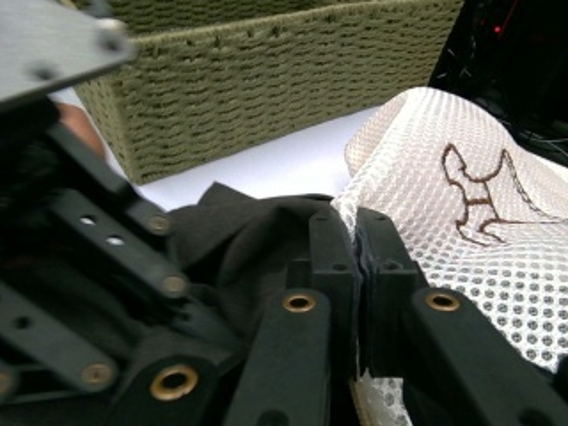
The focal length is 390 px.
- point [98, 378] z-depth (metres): 0.114
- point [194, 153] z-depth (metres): 0.337
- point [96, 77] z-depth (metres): 0.088
